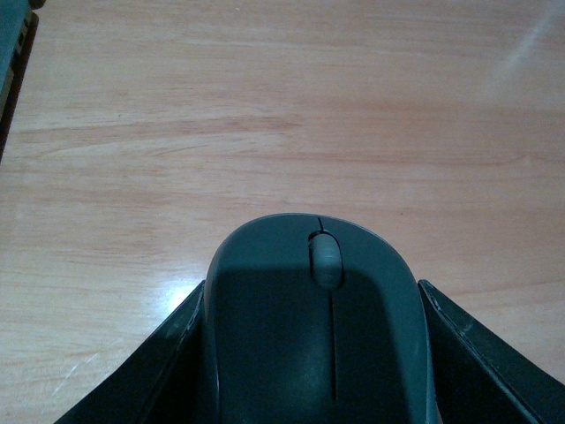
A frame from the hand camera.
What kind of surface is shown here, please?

A light wood-grain surface

Which is more close to camera, the spot at pixel 270,109 or the spot at pixel 290,276?

The spot at pixel 290,276.

Need depth of the mouse at 313,326 from the camera.

7.6 cm.

How much distance lies between the spot at pixel 14,83 and the tabletop at 282,116, point to point?

11.8 cm.

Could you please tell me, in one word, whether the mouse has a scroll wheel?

Yes

depth of the tabletop at 282,116

16.4 cm.

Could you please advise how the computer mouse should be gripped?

Hold it gently by its two sides, without pressing on the buttons or scroll wheel.

